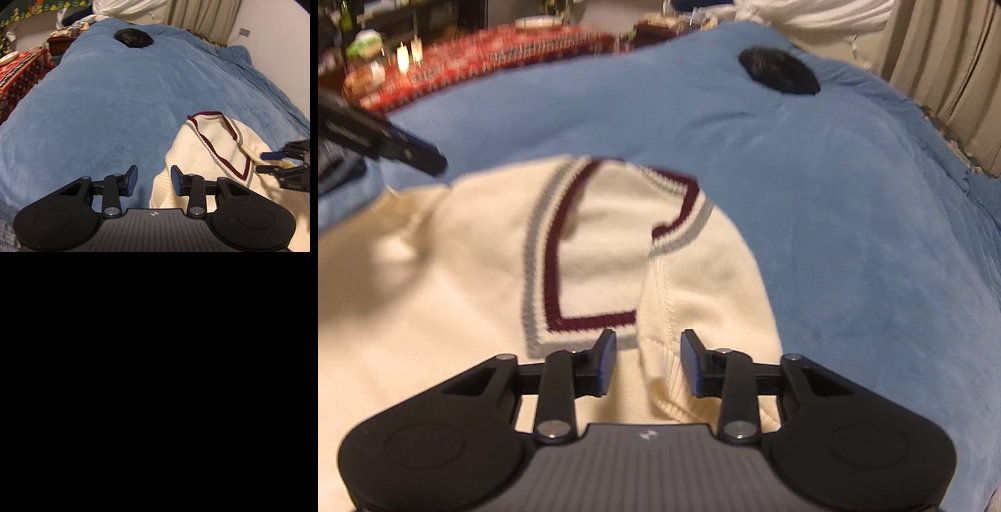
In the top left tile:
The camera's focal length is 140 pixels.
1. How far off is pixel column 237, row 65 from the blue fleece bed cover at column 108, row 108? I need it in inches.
50.8
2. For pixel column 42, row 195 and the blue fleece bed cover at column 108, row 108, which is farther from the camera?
blue fleece bed cover at column 108, row 108
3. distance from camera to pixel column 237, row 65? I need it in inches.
41.9
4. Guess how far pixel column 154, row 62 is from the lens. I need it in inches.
21.6
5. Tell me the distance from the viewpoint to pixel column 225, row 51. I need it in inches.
45.8
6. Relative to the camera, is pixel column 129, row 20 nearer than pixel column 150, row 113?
no
